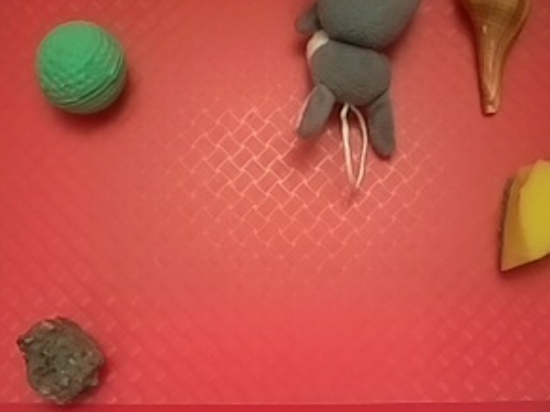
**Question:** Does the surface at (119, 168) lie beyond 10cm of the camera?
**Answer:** Yep

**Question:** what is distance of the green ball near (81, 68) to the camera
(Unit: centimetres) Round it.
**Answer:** 29cm

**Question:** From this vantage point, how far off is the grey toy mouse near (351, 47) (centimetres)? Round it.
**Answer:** 29cm

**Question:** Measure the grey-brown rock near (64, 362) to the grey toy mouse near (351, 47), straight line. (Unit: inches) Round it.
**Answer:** 8in

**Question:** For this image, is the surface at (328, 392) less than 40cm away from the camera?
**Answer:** Yep

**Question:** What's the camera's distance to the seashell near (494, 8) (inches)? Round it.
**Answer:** 12in

